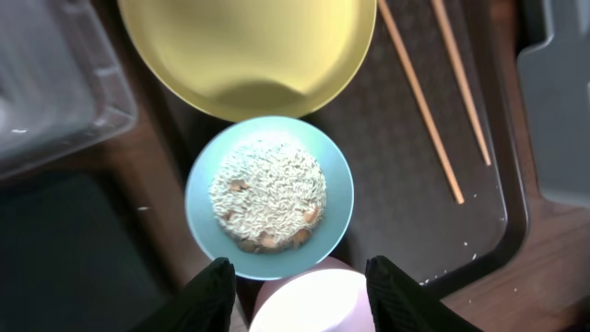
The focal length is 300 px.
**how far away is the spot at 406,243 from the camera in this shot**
Approximately 11.6 in.

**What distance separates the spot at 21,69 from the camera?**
Approximately 8.1 in.

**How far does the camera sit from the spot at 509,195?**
Approximately 12.1 in.

